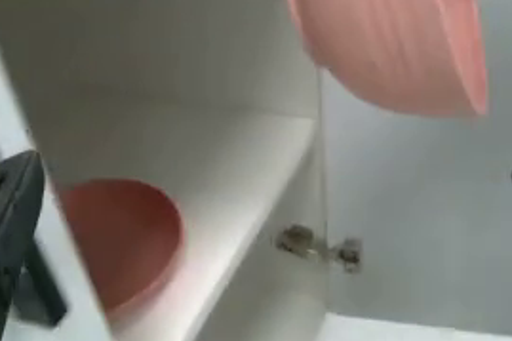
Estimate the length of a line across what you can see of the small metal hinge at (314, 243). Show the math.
Actual size ≈ 10.2 cm
Edges: (280, 232), (361, 259)
Size in pixels = √((361 − 280)² + (259 − 232)²) = 85 px
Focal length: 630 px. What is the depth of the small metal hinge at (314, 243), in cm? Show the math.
Distance = focal length × actual size ÷ size in pixels = 630 × 10.2 ÷ 85 = 75.6 cm
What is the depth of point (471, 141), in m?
0.625
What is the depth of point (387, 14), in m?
0.275
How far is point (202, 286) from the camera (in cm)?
51.7
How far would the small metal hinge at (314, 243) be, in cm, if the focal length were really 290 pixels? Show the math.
Distance = focal length × actual size ÷ size in pixels = 290 × 10.2 ÷ 85 = 34.8 cm
